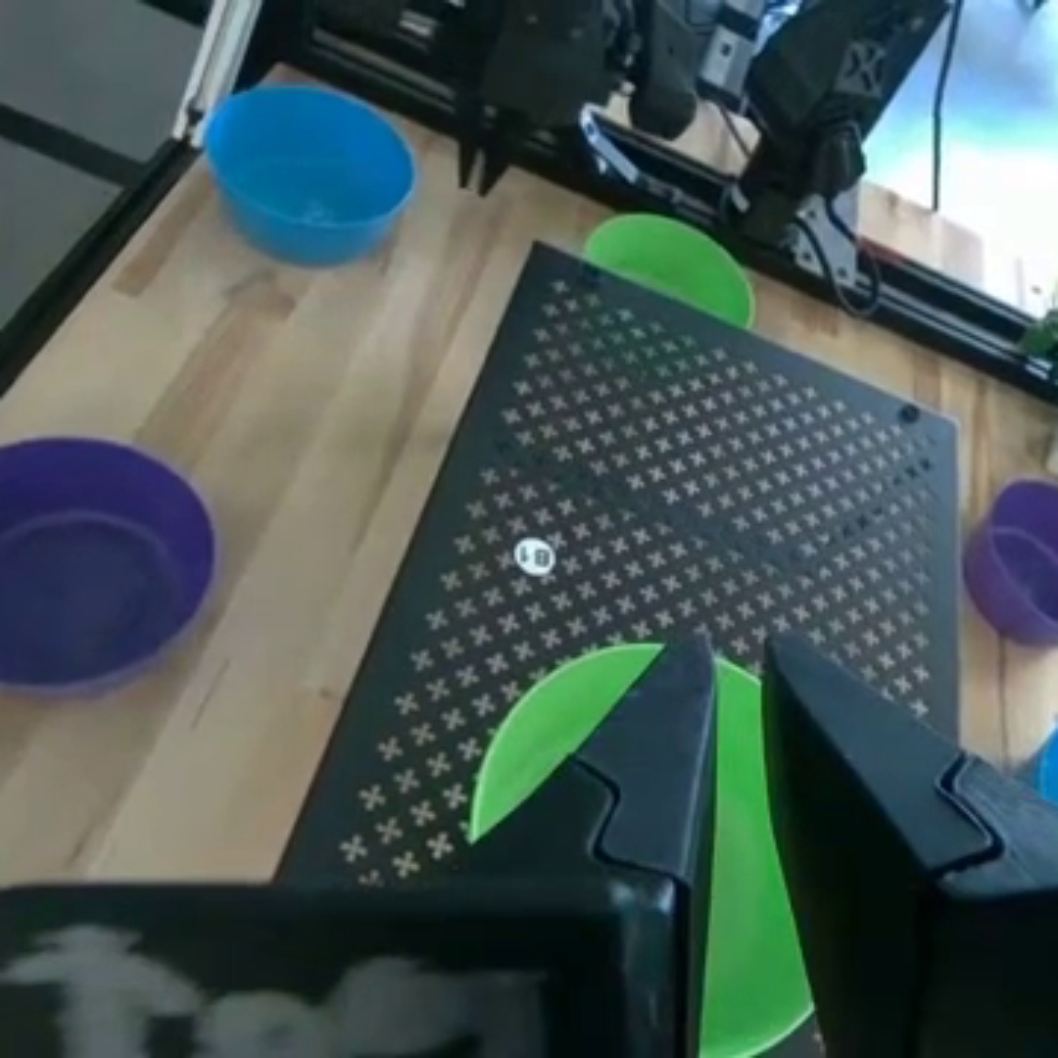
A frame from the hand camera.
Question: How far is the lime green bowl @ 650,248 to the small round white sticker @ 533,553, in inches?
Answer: 14.5 in

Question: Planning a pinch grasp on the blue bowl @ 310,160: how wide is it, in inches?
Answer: 4.5 in

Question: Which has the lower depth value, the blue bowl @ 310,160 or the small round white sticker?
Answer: the small round white sticker

